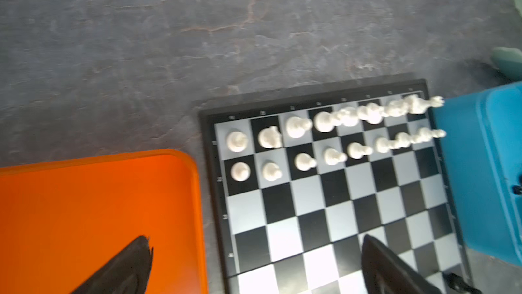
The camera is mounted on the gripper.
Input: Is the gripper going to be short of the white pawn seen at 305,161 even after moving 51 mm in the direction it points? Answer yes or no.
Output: Yes.
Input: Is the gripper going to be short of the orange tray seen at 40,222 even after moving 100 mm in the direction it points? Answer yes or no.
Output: No.
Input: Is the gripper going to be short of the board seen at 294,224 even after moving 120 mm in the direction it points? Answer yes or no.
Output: No.
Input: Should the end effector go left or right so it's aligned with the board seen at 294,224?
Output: Right.
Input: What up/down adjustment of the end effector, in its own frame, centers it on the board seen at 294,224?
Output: Down: 90 mm.
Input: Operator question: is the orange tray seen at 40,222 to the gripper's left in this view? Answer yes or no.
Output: Yes.
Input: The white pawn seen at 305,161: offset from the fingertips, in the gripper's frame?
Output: Right: 50 mm, down: 43 mm, forward: 114 mm.
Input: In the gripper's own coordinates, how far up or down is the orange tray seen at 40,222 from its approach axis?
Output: Down: 60 mm.
